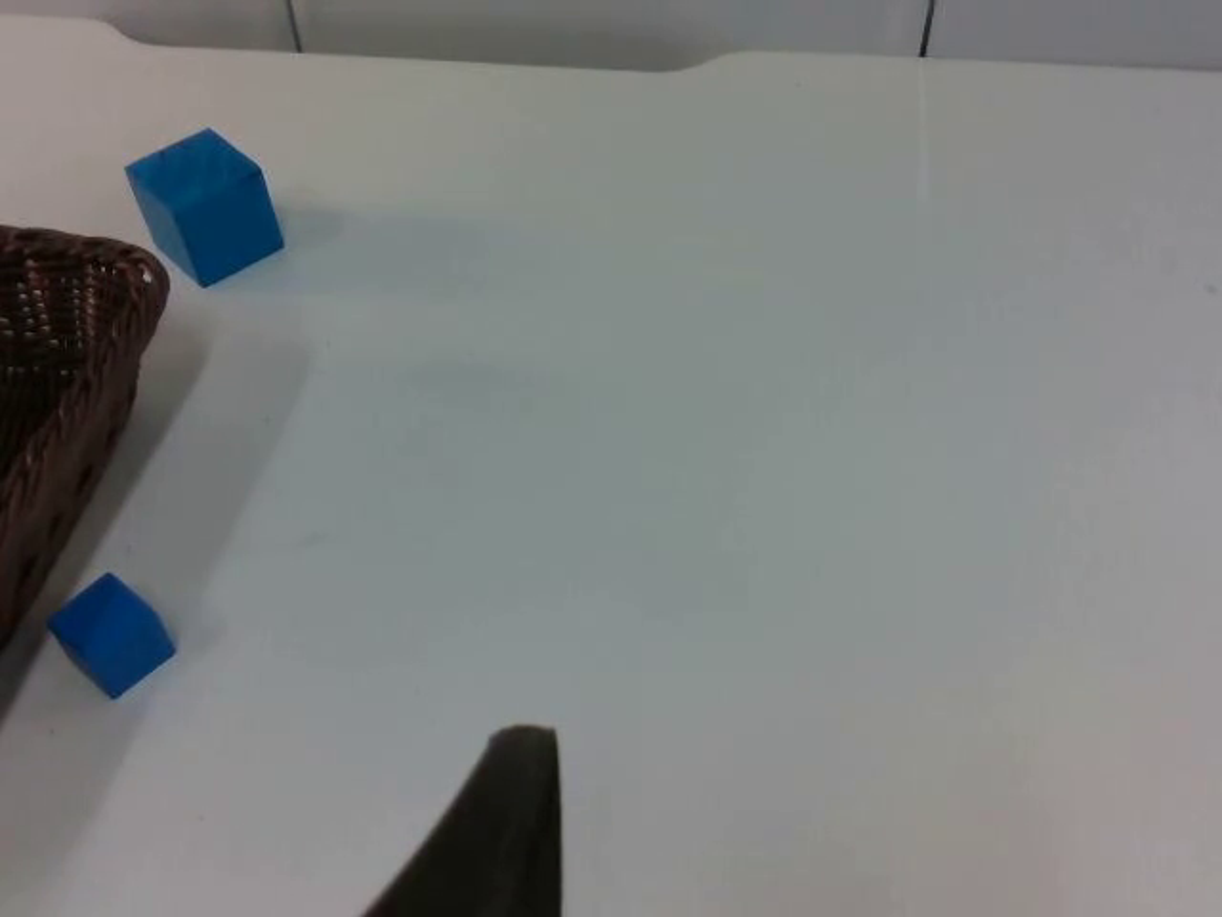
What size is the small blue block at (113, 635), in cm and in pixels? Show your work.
Physical span ≈ 3.8 cm
Edges: (80, 594), (145, 675)
Apparent span = sqrt((145 - 80)^2 + (675 - 594)^2) = 104 px
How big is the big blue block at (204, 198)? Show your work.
Physical span ≈ 6.9 cm
Edges: (178, 142), (237, 270)
Apparent span = sqrt((237 - 178)^2 + (270 - 142)^2) = 141 px
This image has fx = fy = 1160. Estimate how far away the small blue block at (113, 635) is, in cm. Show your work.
Depth = focal length * physical span / apparent span = 1160 * 3.8 / 104 = 42.4 cm
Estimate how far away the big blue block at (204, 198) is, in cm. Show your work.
Depth = focal length * physical span / apparent span = 1160 * 6.9 / 141 = 56.8 cm
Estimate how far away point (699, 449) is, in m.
0.524
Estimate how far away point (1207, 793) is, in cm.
41.5
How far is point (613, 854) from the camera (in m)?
0.401
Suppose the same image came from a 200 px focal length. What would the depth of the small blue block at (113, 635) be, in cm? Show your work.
Depth = focal length * physical span / apparent span = 200 * 3.8 / 104 = 7.3 cm
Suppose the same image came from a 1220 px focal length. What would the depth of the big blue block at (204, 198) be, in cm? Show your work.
Depth = focal length * physical span / apparent span = 1220 * 6.9 / 141 = 59.7 cm
